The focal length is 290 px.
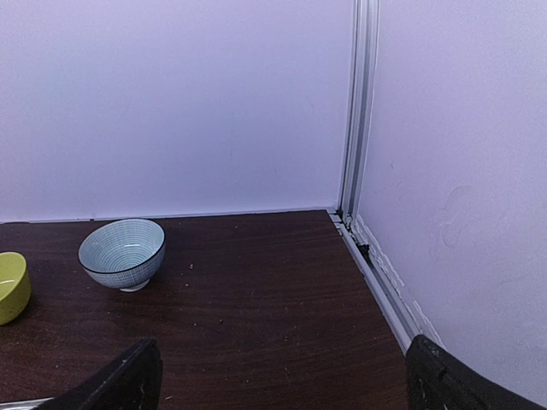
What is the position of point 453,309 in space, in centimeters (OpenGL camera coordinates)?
(19.4, -11.8, -26.5)

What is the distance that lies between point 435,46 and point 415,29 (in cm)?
4.7

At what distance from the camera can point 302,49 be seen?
1.335ft

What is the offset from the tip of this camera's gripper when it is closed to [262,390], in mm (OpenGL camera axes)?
(-15, -109, -125)

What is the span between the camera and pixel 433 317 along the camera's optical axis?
29.9cm

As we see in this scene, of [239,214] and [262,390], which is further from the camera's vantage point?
[239,214]

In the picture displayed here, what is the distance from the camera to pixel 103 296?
0.30m

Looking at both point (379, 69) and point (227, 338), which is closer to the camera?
point (227, 338)

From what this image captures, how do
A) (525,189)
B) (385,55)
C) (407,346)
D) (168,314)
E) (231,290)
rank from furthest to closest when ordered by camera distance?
1. (385,55)
2. (231,290)
3. (168,314)
4. (407,346)
5. (525,189)

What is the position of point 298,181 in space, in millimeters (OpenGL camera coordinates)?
(37, 38, -509)

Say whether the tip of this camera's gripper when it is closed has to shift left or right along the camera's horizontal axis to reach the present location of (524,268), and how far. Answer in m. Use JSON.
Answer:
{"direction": "right", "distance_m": 0.203}

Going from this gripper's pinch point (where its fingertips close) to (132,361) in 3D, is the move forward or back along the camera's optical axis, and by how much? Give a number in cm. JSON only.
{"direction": "back", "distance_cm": 1.8}

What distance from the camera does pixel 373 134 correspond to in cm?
43.8

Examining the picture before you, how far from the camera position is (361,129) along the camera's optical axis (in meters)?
0.45

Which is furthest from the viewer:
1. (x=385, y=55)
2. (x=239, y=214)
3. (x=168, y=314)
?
(x=239, y=214)

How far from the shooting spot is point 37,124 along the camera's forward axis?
38.1 centimetres

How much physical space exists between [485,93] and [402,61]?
6.13 inches

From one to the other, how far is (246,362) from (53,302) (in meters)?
0.26

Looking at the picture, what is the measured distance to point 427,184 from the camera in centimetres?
31.6

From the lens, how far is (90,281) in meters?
0.32

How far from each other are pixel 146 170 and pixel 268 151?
21.1 cm

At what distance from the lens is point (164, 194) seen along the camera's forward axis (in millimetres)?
482

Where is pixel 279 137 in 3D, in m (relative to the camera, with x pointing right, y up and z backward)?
(0.002, 0.107, -0.468)

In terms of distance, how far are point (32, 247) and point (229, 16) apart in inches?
19.53

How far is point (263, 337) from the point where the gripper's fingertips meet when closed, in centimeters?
19.7

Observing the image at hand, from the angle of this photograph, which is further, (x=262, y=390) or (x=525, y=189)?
(x=262, y=390)

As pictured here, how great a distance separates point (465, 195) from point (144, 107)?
1.497 ft
